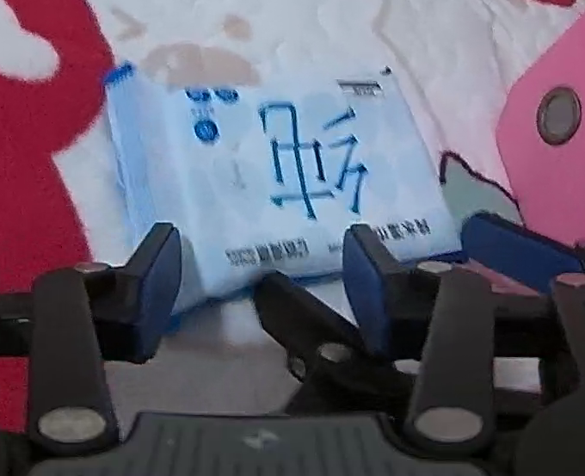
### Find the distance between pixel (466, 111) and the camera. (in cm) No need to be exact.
~28 cm

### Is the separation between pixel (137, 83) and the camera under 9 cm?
No

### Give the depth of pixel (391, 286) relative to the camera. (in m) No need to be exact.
~0.12 m

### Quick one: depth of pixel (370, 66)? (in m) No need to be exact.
~0.26 m

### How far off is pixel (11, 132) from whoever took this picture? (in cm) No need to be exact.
~17 cm

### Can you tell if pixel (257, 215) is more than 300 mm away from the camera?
No

